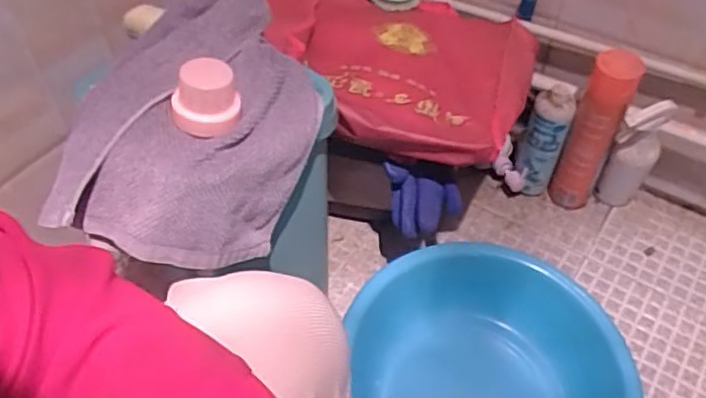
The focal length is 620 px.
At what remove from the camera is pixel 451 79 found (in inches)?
32.01

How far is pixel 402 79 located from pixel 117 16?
35.6 centimetres

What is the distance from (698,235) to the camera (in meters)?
0.968

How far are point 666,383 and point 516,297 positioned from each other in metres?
0.238

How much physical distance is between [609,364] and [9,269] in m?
0.679

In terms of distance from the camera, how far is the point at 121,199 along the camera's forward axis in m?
0.547

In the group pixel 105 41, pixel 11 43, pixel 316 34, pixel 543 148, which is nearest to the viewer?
pixel 11 43

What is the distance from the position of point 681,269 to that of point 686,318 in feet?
0.281

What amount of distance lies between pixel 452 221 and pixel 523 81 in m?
0.249

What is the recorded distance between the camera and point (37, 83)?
706 mm

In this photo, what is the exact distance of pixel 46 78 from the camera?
71.2 cm

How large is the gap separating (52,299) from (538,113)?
2.456ft

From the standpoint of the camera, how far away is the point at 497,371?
78.3cm

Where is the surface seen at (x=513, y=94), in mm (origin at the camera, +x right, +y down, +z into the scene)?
(214, -139, 826)

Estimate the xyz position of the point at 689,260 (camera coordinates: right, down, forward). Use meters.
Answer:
(0.510, 0.093, 0.938)

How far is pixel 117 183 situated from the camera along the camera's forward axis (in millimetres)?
542

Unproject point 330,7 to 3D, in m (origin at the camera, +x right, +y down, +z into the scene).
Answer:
(-0.034, -0.290, 0.938)

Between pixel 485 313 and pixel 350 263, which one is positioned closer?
pixel 485 313

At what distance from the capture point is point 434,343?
0.798 m

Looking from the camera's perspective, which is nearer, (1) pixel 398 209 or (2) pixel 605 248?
(1) pixel 398 209

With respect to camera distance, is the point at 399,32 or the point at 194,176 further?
the point at 399,32

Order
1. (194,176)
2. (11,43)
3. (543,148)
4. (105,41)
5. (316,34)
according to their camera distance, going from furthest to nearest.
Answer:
(543,148)
(316,34)
(105,41)
(11,43)
(194,176)

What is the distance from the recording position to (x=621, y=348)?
74.1cm
